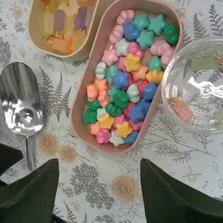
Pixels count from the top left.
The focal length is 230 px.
1. Left of the end effector or right of it, where's the translucent yellow-orange candies near column 65, row 19? Answer in a sentence.
To bring the tool in line with the translucent yellow-orange candies near column 65, row 19, nudge it left.
2. Left of the end effector or right of it, where's the pastel star-shaped candies near column 123, row 81? Answer in a sentence.
To bring the tool in line with the pastel star-shaped candies near column 123, row 81, nudge it right.
3. Left of the end effector or right of it, where's the shiny metal scoop near column 21, row 105? Answer in a sentence.
To bring the tool in line with the shiny metal scoop near column 21, row 105, nudge it left.
4. Left of the end effector or right of it, where's the pink oval dish near column 76, row 110? Answer in a sentence.
To bring the tool in line with the pink oval dish near column 76, row 110, nudge it left.
5. Left of the end effector or right of it, where's the beige oval dish near column 67, row 53? Answer in a sentence.
To bring the tool in line with the beige oval dish near column 67, row 53, nudge it left.
